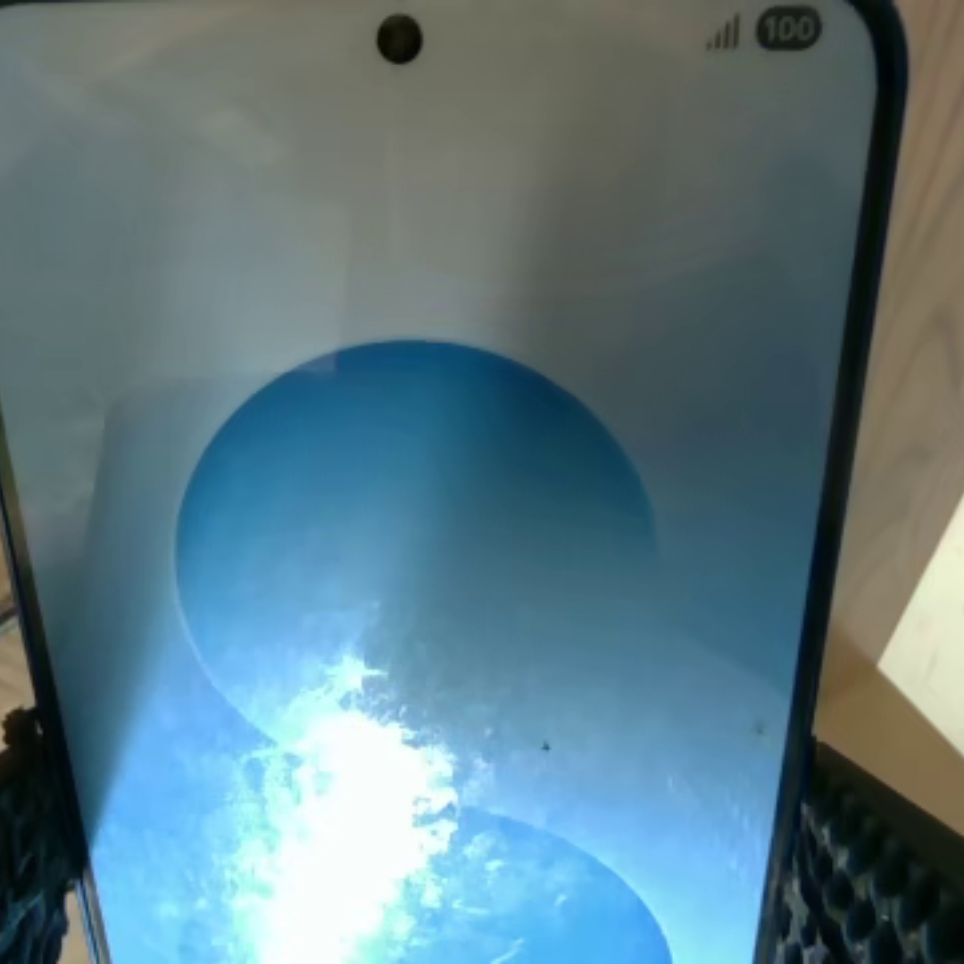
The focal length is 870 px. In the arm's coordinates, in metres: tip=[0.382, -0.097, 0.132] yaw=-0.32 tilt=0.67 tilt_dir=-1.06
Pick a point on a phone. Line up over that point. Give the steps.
Phone: at (416, 263)
Going straight down, the gripper lands at: (424, 791)
Error right in the image ≈ 0.011 m
Error up in the image ≈ 0.052 m
Image right, in the arm's axes = (cos(yaw), sin(yaw)) = (cos(-0.32), sin(-0.32)) = (0.949, -0.315)
Image up, in the arm's axes = (-sin(yaw), cos(yaw)) = (0.315, 0.949)
Move = error right × image right + error up × image up = 0.011 × (0.949, -0.315) + 0.052 × (0.315, 0.949) = (0.027, 0.046) m
Target = tip + move = (0.382, -0.097) + (0.027, 0.046) = (0.409, -0.051) m
Distance to move = √(0.027² + 0.046²) = 0.053 m
Lined up to begin with (within 0.02 m)? 0.053 ≥ 0.02, so no
